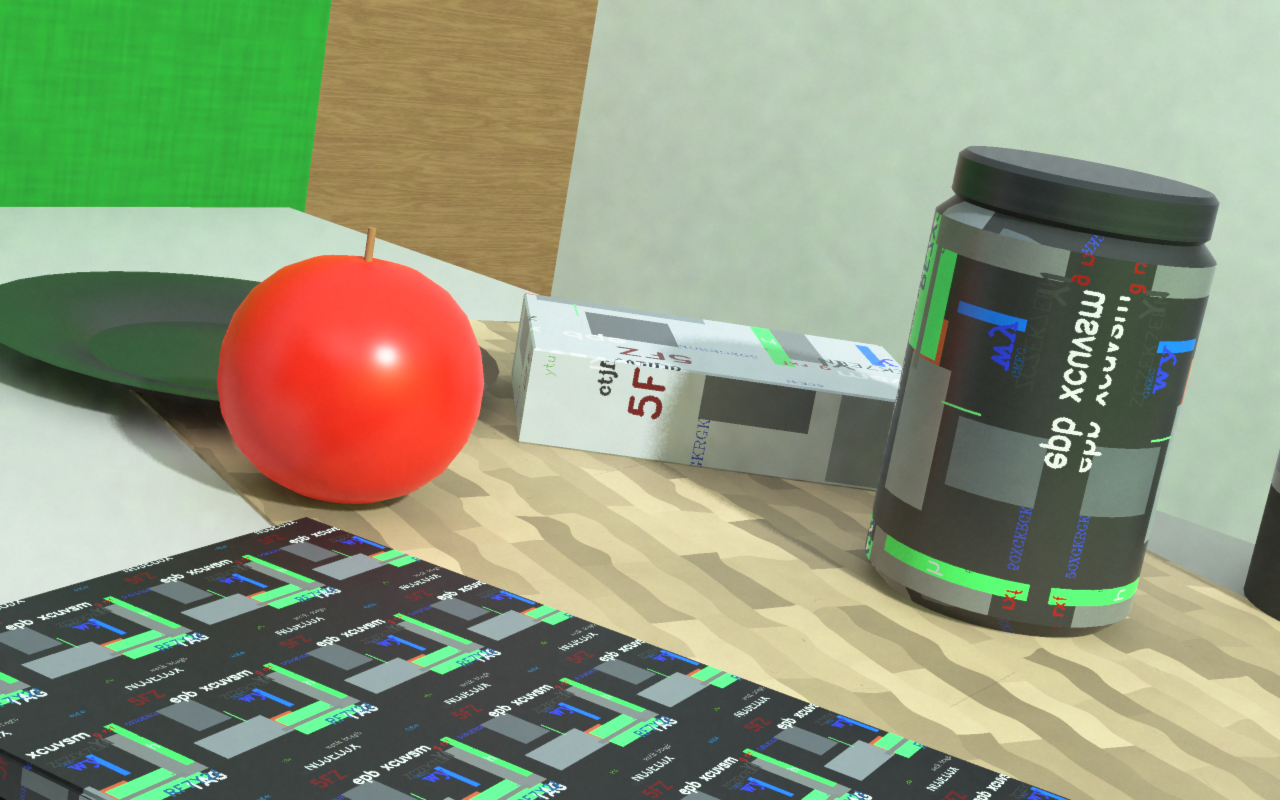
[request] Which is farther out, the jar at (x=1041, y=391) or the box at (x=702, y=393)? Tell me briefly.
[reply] the box
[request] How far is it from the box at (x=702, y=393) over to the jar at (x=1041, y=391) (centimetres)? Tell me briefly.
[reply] I'd say 16.6 centimetres.
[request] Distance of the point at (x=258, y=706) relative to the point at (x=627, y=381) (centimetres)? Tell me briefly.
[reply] That's roughly 29.3 centimetres.
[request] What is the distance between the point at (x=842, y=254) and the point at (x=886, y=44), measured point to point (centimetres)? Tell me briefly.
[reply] Just about 12.9 centimetres.
